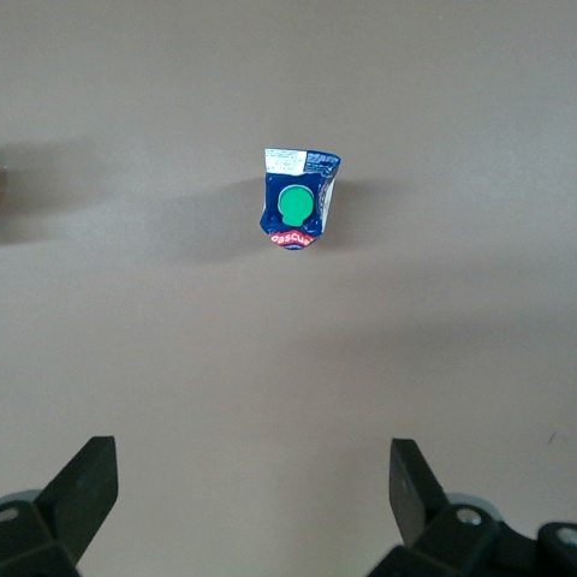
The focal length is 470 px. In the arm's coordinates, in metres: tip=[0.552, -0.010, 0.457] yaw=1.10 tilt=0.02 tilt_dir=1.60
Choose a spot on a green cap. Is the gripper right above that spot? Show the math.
Green cap: pixel (296, 198)
Where the gripper would land: (271, 312)
Offset right in the picture ≈ 0.029 m
Offset up in the picture ≈ 0.126 m
Picture right, in the arm's axes = (cos(yaw), sin(yaw)) = (cos(1.10), sin(1.10)) = (0.454, 0.891)
Picture up, in the arm's axes = (-sin(yaw), cos(yaw)) = (-0.891, 0.454)
Move = offset right × picture right + offset up × picture up = 0.029 × (0.454, 0.891) + 0.126 × (-0.891, 0.454) = (-0.099, 0.083) m
Goal = tip + move = (0.552, -0.010) + (-0.099, 0.083) = (0.453, 0.073) m
Distance to move = √((-0.099)² + 0.083²) = 0.129 m
Lined up (within 0.02 m)? 0.129 ≥ 0.02, so no
